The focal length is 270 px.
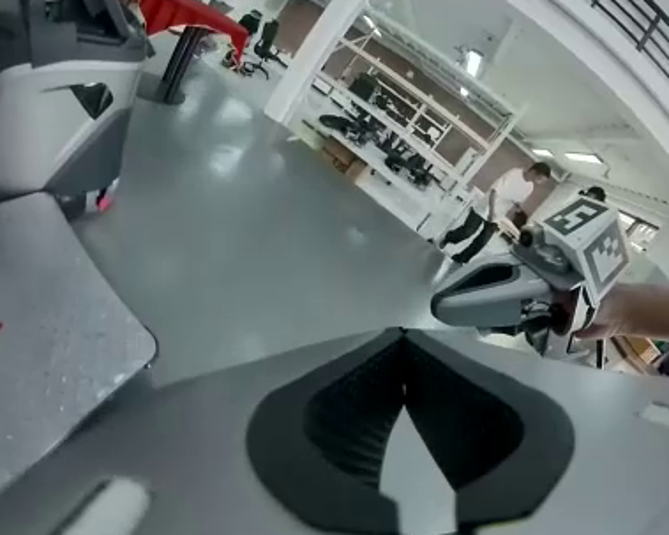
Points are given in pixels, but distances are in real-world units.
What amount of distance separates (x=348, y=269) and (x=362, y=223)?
67.0cm

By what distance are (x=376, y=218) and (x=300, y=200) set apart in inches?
31.30

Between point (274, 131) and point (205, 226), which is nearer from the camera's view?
point (205, 226)

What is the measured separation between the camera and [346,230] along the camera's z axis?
1950 millimetres

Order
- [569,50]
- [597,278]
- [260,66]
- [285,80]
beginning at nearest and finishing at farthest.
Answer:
[597,278] → [569,50] → [285,80] → [260,66]

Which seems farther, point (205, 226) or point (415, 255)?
point (415, 255)

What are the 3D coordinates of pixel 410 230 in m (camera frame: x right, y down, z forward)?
(0.763, -0.366, 2.621)

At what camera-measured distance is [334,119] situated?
8.149 feet

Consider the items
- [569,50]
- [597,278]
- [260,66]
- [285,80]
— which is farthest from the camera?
[260,66]

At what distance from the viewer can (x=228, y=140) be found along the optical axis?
189.0 cm

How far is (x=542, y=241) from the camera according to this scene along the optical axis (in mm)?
203

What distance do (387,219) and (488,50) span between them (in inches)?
130.53

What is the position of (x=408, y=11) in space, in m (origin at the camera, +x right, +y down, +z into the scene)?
(1.062, -4.481, 3.225)

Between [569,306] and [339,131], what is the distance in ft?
8.922

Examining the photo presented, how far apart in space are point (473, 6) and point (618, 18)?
1.806m

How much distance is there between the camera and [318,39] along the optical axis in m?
2.057

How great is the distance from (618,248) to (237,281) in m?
1.207

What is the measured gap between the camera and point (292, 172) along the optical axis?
212.6 cm

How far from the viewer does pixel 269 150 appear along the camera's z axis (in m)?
2.150

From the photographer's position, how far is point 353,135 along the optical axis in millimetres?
2516

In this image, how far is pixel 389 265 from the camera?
1.913m

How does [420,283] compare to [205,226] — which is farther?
[420,283]

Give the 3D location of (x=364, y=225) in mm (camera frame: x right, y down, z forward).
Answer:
(238, -342, 2162)
